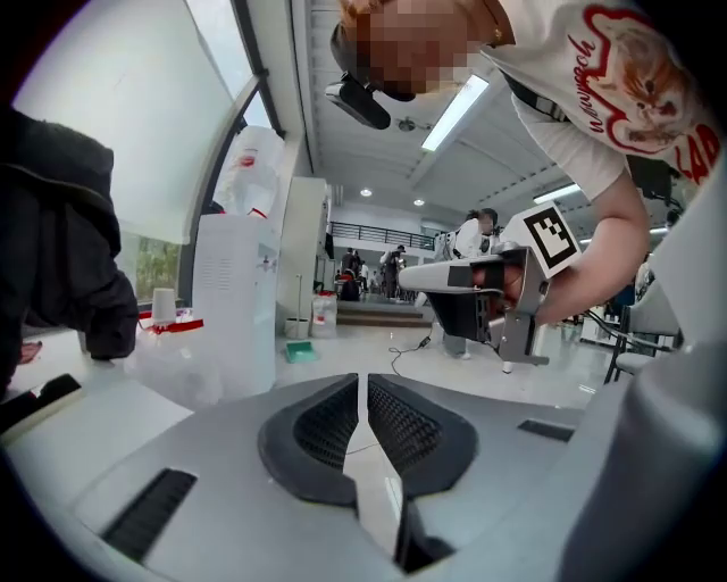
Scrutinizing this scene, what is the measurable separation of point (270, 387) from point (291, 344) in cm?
50.2

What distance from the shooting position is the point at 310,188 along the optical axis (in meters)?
1.52

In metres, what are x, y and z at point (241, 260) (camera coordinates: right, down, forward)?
(-0.464, -0.109, 0.551)

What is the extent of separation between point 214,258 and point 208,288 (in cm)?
11.7

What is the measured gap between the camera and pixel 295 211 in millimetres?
1531

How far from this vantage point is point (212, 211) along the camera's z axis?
19.52 inches

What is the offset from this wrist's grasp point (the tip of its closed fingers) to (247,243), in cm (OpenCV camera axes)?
(-45.3, -22.7, 44.5)

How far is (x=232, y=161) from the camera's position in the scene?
19.73 inches

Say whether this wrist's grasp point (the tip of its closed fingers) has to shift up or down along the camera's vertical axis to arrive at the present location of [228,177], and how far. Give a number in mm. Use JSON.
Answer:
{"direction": "up", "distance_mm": 515}

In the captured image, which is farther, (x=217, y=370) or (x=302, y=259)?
(x=302, y=259)

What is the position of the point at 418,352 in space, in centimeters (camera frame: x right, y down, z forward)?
(43.6, 52.4, 134.6)

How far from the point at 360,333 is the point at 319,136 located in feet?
11.22

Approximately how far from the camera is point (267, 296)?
798 mm

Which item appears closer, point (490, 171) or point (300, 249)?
point (300, 249)

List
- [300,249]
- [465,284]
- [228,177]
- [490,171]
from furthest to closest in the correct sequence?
[490,171]
[300,249]
[228,177]
[465,284]

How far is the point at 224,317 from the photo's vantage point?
553 mm

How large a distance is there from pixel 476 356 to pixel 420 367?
0.58m

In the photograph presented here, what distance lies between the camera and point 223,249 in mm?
526

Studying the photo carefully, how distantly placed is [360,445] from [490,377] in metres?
0.95

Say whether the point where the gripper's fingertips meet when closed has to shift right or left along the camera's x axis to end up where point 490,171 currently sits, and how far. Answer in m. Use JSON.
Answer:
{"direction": "right", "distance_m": 2.574}

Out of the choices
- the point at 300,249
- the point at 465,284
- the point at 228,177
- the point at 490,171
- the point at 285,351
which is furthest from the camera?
the point at 490,171

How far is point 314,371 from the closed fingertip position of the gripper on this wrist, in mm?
1043

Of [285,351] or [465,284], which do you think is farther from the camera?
[285,351]

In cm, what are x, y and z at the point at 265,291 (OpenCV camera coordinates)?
(-49.2, 0.7, 76.5)

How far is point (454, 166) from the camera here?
2850mm

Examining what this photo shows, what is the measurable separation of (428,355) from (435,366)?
195mm

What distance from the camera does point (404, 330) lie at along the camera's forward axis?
197.5cm
